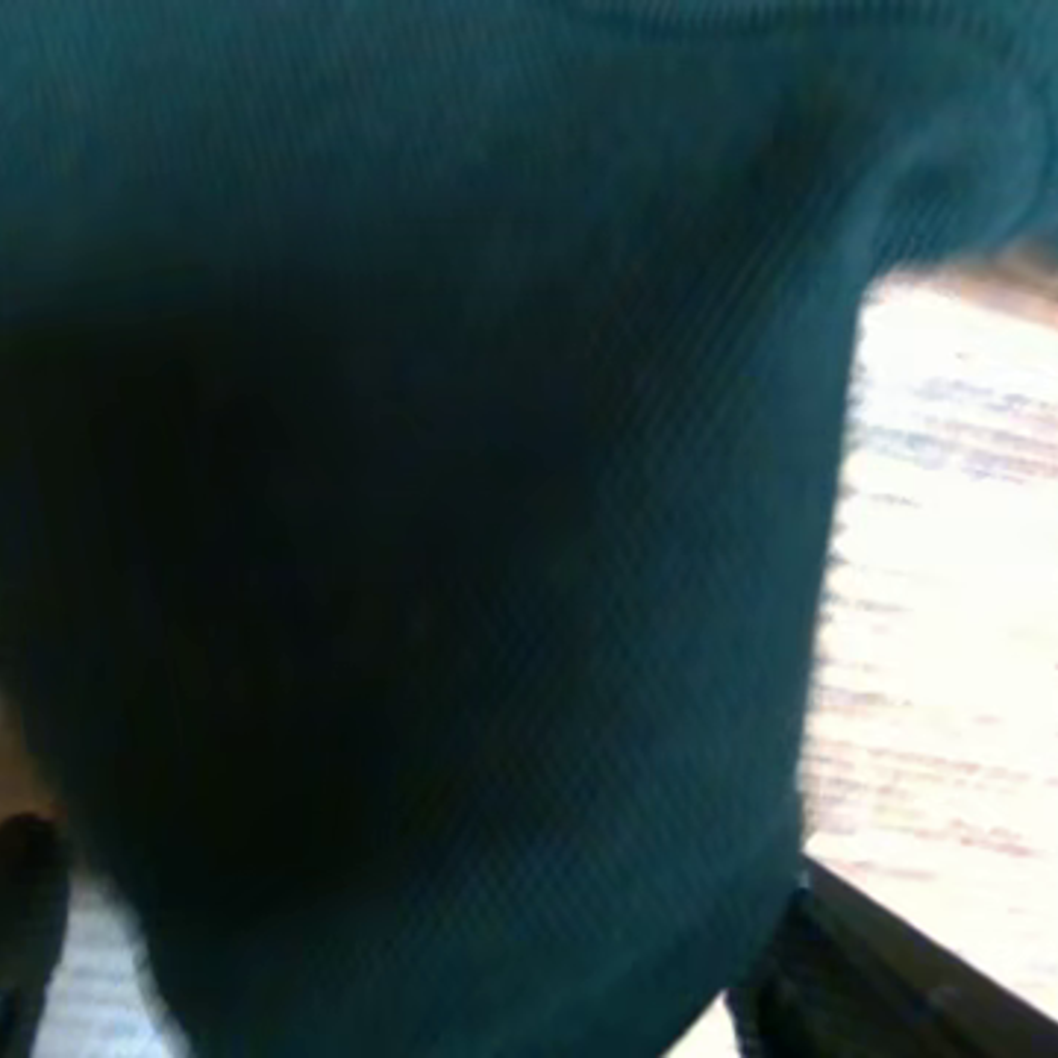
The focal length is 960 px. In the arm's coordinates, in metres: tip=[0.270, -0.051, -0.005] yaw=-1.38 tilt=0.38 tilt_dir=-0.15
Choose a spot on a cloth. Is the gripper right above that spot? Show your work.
Cloth: pixel (321, 304)
Where the gripper would land: (390, 868)
Gap right in the image ≈ -0.007 m
Gap up in the image ≈ 0.054 m
Image right, in the arm's axes = (cos(yaw), sin(yaw)) = (cos(-1.38), sin(-1.38)) = (0.190, -0.982)
Image up, in the arm's axes = (-sin(yaw), cos(yaw)) = (0.982, 0.190)
Move = gap right × image right + gap up × image up = -0.007 × (0.190, -0.982) + 0.054 × (0.982, 0.190) = (0.052, 0.017) m
Goal = tip + move = (0.270, -0.051) + (0.052, 0.017) = (0.322, -0.034) m
Distance to move = √(0.052² + 0.017²) = 0.055 m
Lined up (within 0.02 m)? 0.055 ≥ 0.02, so no
